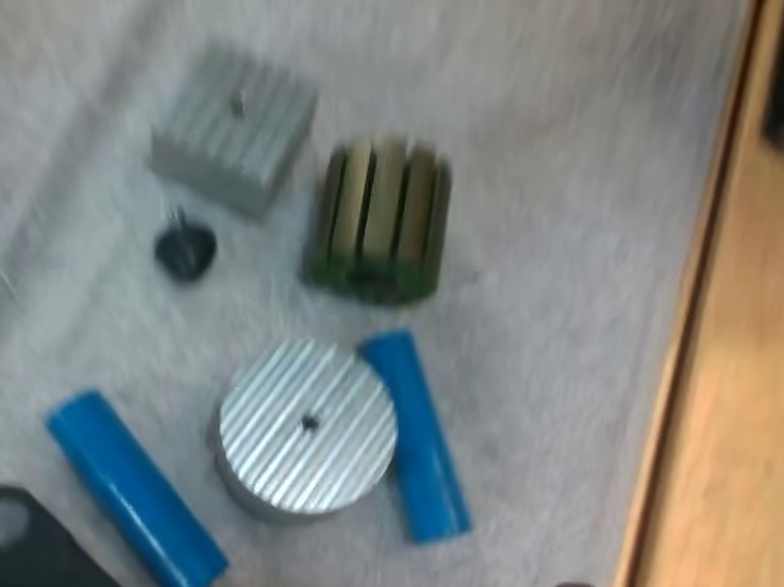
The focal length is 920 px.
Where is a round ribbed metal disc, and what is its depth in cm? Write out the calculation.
Location: (308, 427)
Edge pixels: (218, 428), (395, 428)
Size in pixels = 395 − 218 = 177 px
Actual size ≈ 4.7 cm
Depth = focal length × actual size ÷ size in pixels = 920 × 4.7 ÷ 177 = 24.4 cm
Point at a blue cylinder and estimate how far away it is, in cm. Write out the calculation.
Location: (112, 465)
Edge pixels: (65, 403), (205, 586)
Size in pixels = √((205 − 65)² + (586 − 403)²) = 230 px
Actual size ≈ 6.2 cm
Depth = focal length × actual size ÷ size in pixels = 920 × 6.2 ÷ 230 = 24.8 cm
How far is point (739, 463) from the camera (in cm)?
29.1
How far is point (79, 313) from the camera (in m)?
0.270
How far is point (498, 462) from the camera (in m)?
0.276
